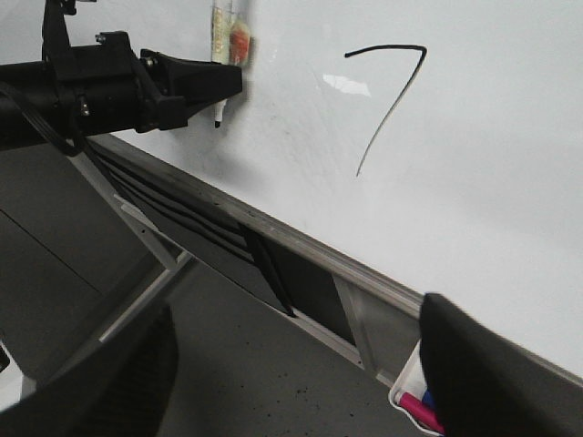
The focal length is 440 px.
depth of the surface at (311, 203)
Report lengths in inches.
~14.7 inches

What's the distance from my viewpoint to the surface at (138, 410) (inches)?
~3.6 inches

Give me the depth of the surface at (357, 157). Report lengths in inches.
~13.3 inches

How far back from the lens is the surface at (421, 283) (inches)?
~12.7 inches

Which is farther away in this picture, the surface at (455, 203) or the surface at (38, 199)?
The surface at (38, 199)

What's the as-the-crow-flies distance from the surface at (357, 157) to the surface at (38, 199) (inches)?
~38.8 inches

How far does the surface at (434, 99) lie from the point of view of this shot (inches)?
~11.6 inches

